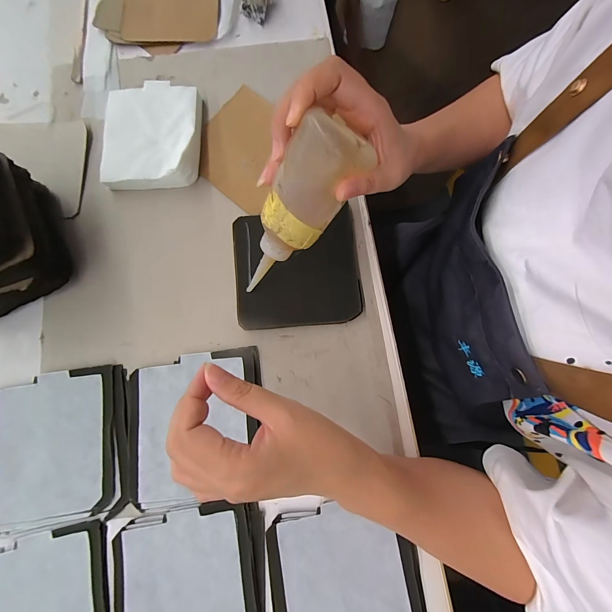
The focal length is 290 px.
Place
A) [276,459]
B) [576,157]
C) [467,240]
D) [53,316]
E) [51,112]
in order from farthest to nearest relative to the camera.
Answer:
[51,112]
[53,316]
[467,240]
[576,157]
[276,459]

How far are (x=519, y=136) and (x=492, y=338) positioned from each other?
0.18 meters

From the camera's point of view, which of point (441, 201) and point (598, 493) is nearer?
point (598, 493)

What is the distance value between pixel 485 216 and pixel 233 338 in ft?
0.90

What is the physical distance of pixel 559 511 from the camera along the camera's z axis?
187mm

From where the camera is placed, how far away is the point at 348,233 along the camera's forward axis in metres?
0.31

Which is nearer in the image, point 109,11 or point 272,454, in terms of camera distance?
point 272,454

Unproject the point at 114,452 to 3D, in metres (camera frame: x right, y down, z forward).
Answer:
(-0.192, 0.146, 0.289)

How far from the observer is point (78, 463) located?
0.28 meters

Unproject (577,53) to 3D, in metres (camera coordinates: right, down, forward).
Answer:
(0.194, -0.180, 0.206)

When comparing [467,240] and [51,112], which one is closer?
[467,240]

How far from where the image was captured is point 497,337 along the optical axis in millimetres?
244

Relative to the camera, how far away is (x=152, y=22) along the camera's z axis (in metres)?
0.44

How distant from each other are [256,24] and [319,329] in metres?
0.42

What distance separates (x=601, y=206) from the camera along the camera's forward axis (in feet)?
0.61

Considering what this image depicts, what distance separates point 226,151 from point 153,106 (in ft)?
0.32

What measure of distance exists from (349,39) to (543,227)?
48.1cm

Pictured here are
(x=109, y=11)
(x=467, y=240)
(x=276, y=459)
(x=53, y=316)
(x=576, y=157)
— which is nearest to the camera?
(x=276, y=459)

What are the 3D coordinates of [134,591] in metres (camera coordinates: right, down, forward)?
(-0.157, 0.261, 0.263)

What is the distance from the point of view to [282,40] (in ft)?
1.26

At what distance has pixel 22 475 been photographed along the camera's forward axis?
282mm

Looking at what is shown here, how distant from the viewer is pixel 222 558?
0.27m

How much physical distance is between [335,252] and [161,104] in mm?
274
